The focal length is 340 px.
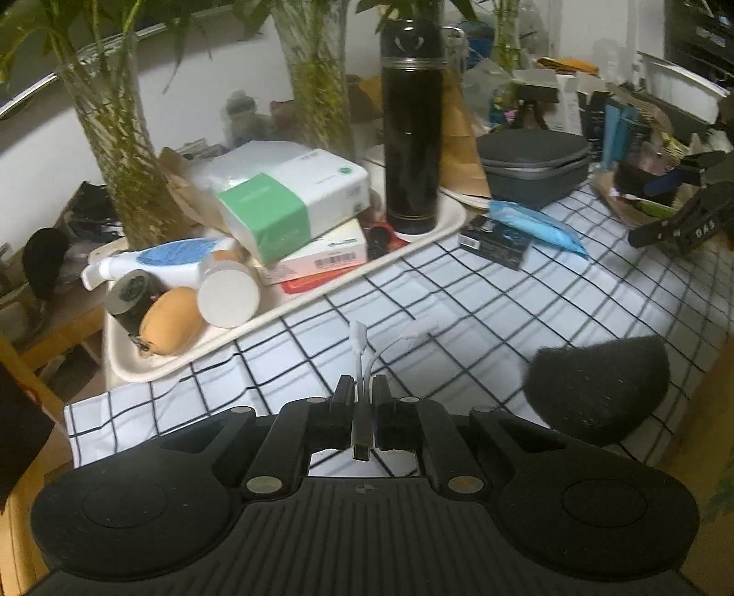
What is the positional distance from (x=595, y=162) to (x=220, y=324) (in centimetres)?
73.1

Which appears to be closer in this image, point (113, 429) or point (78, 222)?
point (113, 429)

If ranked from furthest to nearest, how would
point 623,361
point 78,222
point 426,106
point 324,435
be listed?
point 78,222 > point 426,106 > point 623,361 > point 324,435

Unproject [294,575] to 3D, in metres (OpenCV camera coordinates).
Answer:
(-0.010, 0.040, 0.037)

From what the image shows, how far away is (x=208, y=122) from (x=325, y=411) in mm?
908

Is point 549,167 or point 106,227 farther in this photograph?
point 106,227

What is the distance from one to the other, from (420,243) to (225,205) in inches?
8.02

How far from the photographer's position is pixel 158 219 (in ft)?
1.157

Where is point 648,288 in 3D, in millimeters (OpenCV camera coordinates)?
(332, -19, 294)

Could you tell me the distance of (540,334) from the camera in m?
0.271

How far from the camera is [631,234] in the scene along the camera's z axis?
0.238m

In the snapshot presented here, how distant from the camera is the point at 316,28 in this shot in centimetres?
30.1

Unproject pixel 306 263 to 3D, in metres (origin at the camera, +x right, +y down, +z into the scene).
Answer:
(-0.056, -0.040, 0.328)

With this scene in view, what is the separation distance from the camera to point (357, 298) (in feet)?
1.047

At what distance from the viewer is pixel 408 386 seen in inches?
9.73

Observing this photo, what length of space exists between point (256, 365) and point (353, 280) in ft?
0.426

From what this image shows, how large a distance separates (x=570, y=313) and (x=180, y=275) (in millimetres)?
385

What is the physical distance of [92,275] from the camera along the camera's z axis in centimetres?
32.8

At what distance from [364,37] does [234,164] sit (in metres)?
0.728

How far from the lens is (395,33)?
245mm

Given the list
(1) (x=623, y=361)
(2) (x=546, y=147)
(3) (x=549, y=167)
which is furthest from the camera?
(2) (x=546, y=147)

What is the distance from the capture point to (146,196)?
33.2 cm

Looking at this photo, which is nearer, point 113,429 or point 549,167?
point 113,429
